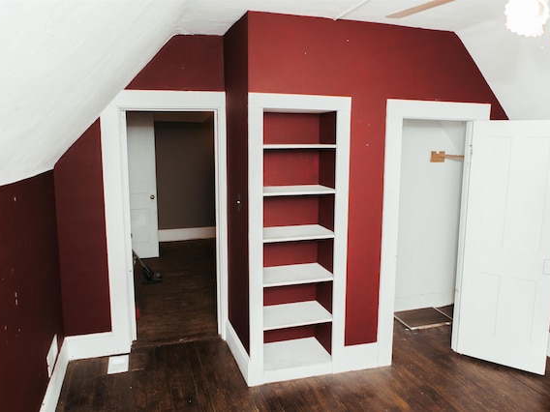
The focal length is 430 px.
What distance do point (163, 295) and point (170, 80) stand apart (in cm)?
247

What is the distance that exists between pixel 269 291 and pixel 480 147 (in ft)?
6.72

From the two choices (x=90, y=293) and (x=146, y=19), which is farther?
(x=90, y=293)

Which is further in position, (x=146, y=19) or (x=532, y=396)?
(x=532, y=396)

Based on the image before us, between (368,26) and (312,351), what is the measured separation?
2507mm

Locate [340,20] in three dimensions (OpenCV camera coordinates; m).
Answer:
(0.46, -1.30, 2.99)

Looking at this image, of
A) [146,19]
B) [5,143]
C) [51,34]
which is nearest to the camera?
[51,34]

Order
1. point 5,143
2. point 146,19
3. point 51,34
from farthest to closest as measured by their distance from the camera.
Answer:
point 146,19 > point 5,143 > point 51,34

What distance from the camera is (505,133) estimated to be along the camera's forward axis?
326cm

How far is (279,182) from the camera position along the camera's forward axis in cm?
334

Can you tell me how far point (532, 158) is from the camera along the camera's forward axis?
10.4 ft

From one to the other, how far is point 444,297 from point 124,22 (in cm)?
405

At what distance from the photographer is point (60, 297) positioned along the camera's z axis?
3.31 meters

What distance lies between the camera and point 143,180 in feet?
19.8

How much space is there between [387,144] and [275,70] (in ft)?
3.33

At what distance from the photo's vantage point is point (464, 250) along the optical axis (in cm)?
352

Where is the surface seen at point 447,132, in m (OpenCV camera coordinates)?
(1.71, -0.73, 4.20)

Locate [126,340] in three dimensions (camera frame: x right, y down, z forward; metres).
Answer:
(-1.22, 1.11, 3.52)

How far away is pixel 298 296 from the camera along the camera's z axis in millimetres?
3557

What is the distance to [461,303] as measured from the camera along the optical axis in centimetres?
355

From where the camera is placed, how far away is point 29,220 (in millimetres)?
2448

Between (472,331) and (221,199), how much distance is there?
2.34m

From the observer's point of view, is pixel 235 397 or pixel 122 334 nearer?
pixel 235 397
